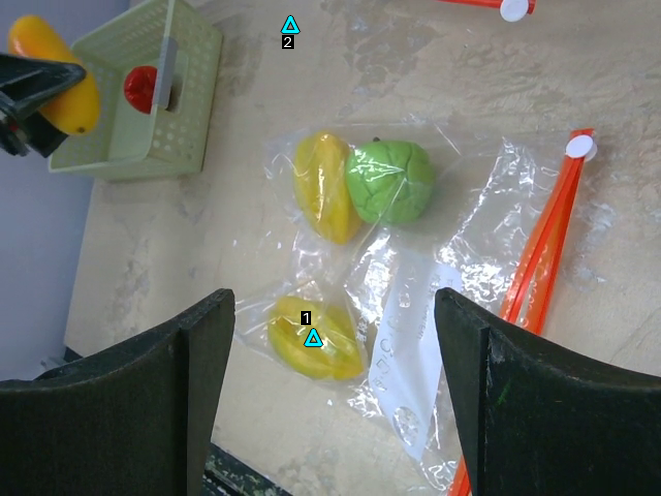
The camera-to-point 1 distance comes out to 33 centimeters.
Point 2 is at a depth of 46 centimeters.
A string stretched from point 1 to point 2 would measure 36 centimeters.
